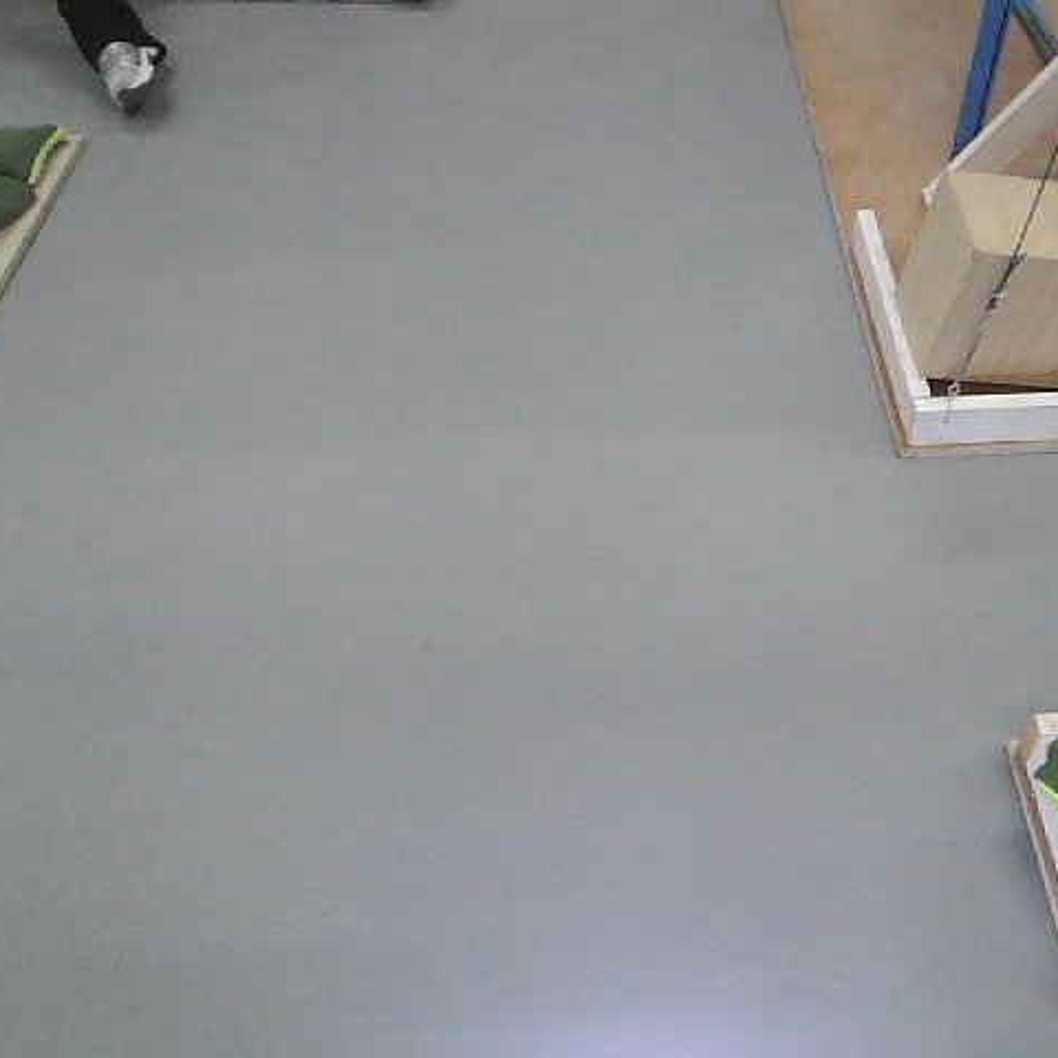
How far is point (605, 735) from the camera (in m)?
1.435
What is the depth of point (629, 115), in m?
2.484
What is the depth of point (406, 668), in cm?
149.7
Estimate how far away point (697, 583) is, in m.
1.598
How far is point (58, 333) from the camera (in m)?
1.967
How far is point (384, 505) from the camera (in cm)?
169.0
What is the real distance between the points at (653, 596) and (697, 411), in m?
0.402
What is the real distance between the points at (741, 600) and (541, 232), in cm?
98.1
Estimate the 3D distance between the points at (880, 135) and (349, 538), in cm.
151.2
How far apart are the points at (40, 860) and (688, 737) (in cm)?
81.5
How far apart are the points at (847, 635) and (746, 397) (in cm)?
50.0
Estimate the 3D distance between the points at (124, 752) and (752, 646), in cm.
85.4
